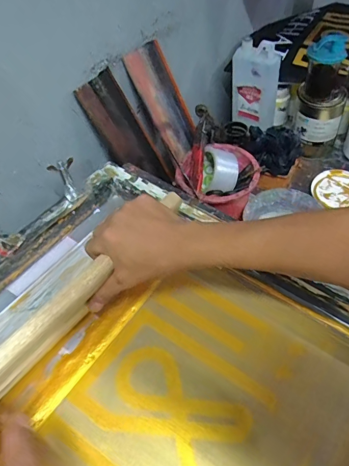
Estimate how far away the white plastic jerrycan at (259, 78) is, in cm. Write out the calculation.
Edge pixels: (264, 42), (255, 126)
Physical size ≈ 20.2 cm
Size in the image = sqrt((264 - 255)^2 + (126 - 42)^2) = 84 px
Focal length ≈ 370 px
Distance from the camera = focal length * physical size / size in the image = 370 * 20.2 / 84 = 89.0 cm
